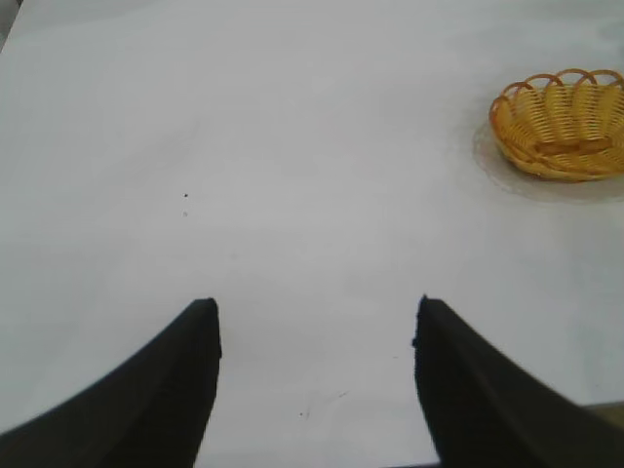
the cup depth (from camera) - not in this picture
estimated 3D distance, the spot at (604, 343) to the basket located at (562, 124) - 8.3 inches
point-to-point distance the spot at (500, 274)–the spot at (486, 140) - 5.7 inches
